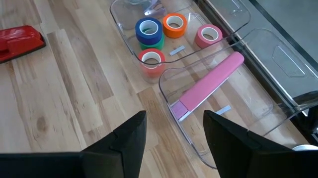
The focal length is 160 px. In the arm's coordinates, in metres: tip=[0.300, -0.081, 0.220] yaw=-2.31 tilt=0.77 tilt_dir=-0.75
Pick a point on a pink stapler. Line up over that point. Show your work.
Pink stapler: at (206, 86)
Spot straight below the gripper: (165, 145)
Gap right in the picture ≈ 0.075 m
Gap up in the picture ≈ 0.098 m
Picture right, in the arm's axes = (cos(yaw), sin(yaw)) = (cos(-2.31), sin(-2.31)) = (-0.674, -0.739)
Picture up, in the arm's axes = (-sin(yaw), cos(yaw)) = (0.739, -0.674)
Move = gap right · picture right + gap up · picture up = 0.075 · (-0.674, -0.739) + 0.098 · (0.739, -0.674) = (0.022, -0.121) m
Target = tip + move = (0.300, -0.081) + (0.022, -0.121) = (0.322, -0.202) m
Distance to move = √(0.022² + (-0.121)²) = 0.123 m
Lined up before the move (within 0.02 m)? 0.123 ≥ 0.02, so no
